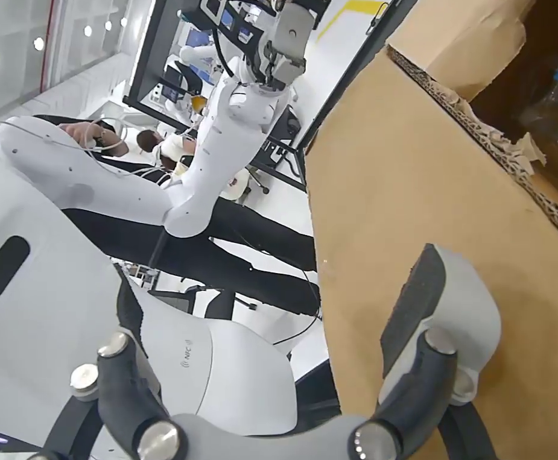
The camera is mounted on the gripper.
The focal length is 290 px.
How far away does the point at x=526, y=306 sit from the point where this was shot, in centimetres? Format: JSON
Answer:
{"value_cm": 11}
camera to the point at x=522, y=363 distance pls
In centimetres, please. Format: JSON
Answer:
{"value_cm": 10}
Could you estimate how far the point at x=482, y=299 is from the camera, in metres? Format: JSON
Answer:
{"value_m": 0.08}
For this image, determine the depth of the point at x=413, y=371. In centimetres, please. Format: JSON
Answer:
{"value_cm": 8}
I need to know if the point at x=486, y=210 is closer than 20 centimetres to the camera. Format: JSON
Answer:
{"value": true}
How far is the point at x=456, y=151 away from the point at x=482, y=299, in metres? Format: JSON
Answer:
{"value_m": 0.10}
